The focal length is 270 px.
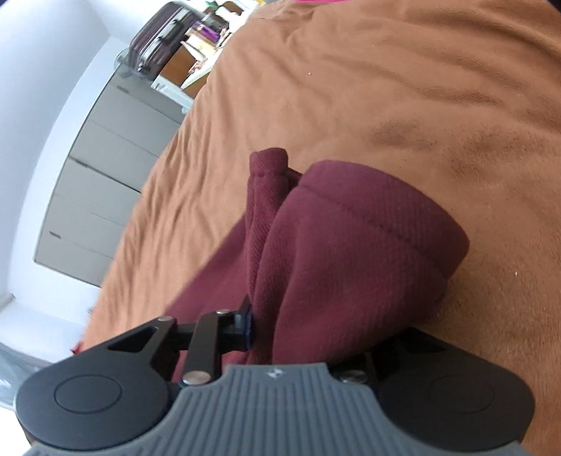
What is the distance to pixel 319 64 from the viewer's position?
22.6 centimetres

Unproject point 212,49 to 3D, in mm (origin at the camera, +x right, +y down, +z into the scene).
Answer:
(-269, -711, 857)

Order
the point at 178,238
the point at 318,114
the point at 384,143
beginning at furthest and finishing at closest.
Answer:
the point at 178,238, the point at 318,114, the point at 384,143

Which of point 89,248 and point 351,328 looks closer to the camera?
point 351,328

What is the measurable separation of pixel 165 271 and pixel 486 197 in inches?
13.01

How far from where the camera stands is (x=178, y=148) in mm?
407

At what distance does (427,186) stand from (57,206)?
3.043 m

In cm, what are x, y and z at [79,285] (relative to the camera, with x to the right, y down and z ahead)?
(-235.4, 65.3, 240.2)

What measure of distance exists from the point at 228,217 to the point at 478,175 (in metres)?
0.207

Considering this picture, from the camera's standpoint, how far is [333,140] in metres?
0.181

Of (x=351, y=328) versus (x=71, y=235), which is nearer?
(x=351, y=328)

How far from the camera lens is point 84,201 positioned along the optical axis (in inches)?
86.20

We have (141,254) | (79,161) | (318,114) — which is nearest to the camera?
(318,114)

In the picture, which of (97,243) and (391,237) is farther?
(97,243)

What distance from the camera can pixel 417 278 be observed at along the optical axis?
0.061m

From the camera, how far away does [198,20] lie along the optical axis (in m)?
1.023

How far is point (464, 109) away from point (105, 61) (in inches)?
113.92

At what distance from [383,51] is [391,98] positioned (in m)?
0.049

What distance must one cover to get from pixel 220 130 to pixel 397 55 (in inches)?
9.87

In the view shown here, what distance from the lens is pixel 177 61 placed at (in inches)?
42.76

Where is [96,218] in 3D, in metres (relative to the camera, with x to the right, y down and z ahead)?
(-1.952, -0.121, 2.329)

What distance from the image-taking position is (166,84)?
46.50 inches

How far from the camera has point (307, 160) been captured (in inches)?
7.61
